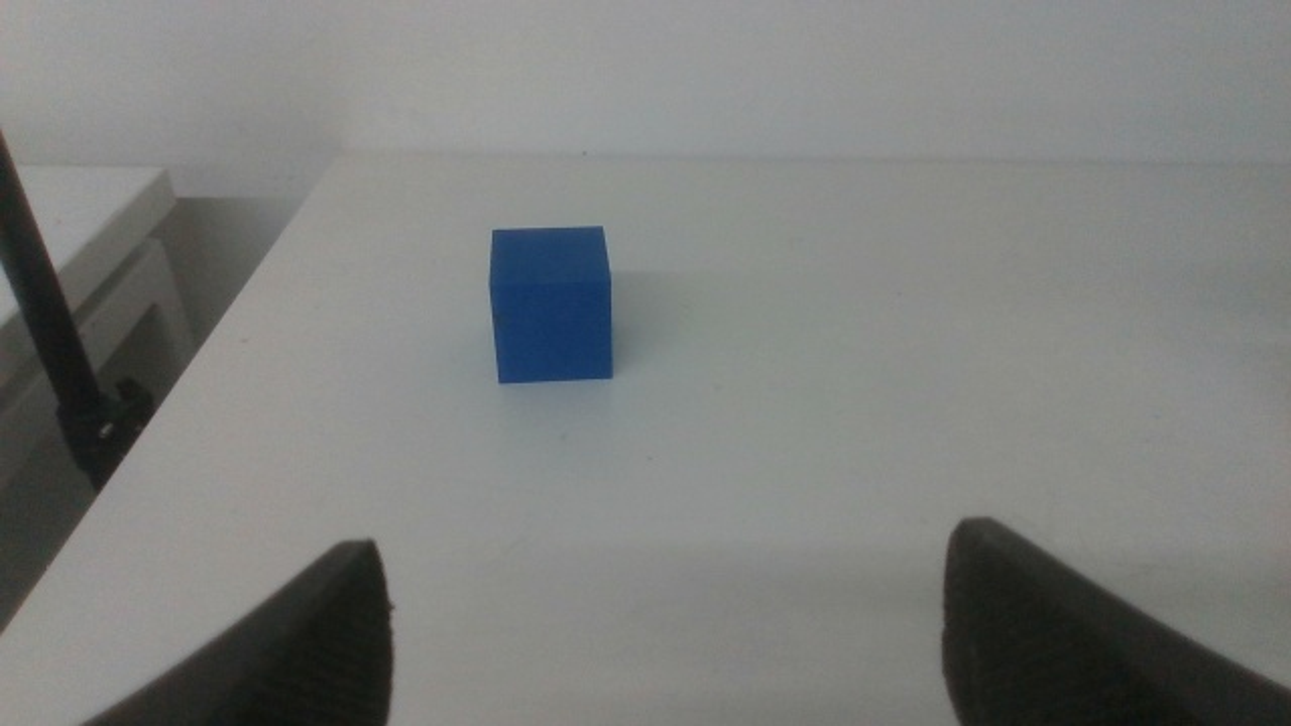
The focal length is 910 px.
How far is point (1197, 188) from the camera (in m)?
0.59
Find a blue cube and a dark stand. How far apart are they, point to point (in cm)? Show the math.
Blue cube: pixel (549, 303), depth ≈ 37.9 cm
Dark stand: pixel (61, 343), depth ≈ 43.8 cm
Offset in the image plane ≈ 24.0 cm
Depth offset = 43.8 − 37.9 = 5.9 cm
Distance = √(offset in the image plane² + depth offset²) = √(24.0² + 5.9²) = 24.7 cm
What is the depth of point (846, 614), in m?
0.30
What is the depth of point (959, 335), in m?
0.44
